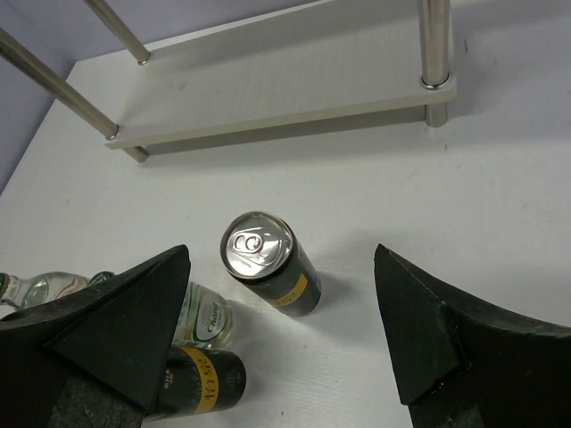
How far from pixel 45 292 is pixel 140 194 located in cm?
24.1

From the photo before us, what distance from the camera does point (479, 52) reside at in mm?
438

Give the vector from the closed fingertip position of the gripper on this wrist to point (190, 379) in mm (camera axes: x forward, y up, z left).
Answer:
(125, -113, 75)

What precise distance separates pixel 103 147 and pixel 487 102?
2.060 ft

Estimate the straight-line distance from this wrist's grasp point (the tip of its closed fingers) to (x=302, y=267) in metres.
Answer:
0.132

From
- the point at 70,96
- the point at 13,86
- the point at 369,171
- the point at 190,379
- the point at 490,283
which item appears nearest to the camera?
the point at 190,379

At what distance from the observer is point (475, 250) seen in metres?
0.340

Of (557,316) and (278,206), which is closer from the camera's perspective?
(557,316)

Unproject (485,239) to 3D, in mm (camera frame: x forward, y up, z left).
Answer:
(341, -26, -189)

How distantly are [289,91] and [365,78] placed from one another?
9.4cm

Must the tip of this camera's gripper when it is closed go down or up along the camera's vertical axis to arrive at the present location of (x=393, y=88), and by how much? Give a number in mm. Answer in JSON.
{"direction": "up", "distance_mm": 152}

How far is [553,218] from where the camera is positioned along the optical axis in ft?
1.072

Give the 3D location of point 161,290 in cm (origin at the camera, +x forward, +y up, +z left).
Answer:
(11.9, -2.7, 4.5)

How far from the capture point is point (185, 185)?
20.62 inches

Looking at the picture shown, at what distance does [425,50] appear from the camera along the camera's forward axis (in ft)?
1.081

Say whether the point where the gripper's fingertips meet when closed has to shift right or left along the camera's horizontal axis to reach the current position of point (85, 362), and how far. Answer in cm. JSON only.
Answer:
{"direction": "left", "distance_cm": 4.1}

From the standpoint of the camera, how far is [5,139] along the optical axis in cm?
73.1

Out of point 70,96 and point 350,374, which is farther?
point 70,96

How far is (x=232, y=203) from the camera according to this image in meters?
0.475

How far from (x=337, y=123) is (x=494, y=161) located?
195 mm

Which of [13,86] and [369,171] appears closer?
[369,171]

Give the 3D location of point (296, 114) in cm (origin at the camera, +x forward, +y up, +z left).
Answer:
(41.6, 11.6, -0.4)

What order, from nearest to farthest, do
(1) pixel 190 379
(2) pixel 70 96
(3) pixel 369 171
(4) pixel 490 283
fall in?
(1) pixel 190 379 < (4) pixel 490 283 < (3) pixel 369 171 < (2) pixel 70 96

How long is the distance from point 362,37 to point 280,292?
1.094 ft

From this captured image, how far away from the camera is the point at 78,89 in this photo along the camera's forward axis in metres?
0.785

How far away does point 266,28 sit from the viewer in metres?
0.511

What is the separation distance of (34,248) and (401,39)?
0.653 meters
